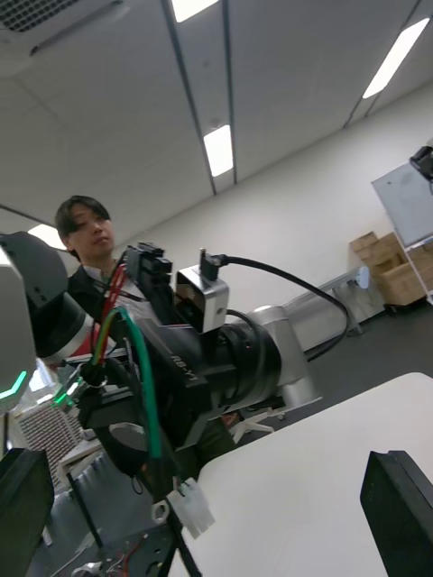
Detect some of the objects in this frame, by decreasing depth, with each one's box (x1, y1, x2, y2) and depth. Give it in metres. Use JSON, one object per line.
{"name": "cardboard box", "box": [350, 232, 378, 253], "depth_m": 5.017}
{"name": "cardboard box", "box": [376, 263, 425, 306], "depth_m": 4.630}
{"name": "whiteboard", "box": [372, 163, 433, 247], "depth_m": 4.271}
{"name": "ceiling light", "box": [204, 124, 234, 177], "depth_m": 4.025}
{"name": "ceiling light", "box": [363, 18, 429, 99], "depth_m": 3.805}
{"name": "ceiling light", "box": [171, 0, 218, 23], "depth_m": 2.102}
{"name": "ceiling air conditioner", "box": [0, 0, 129, 77], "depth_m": 1.602}
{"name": "folded white table", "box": [184, 373, 433, 577], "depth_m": 0.738}

